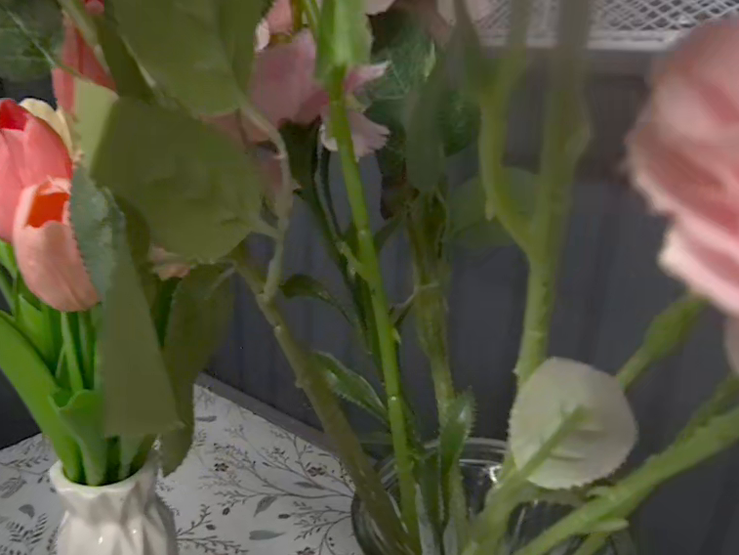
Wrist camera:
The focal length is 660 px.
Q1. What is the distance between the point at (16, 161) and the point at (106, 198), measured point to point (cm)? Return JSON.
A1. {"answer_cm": 9.3}

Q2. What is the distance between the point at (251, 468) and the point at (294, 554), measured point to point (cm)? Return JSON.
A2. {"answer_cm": 12.5}

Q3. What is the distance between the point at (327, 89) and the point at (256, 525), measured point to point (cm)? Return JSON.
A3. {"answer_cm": 42.1}

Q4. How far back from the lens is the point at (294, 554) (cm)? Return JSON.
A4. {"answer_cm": 50.3}

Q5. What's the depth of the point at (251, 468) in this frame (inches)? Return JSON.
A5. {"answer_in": 24.0}

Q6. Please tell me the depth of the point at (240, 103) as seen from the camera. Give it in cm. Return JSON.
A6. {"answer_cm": 15.9}

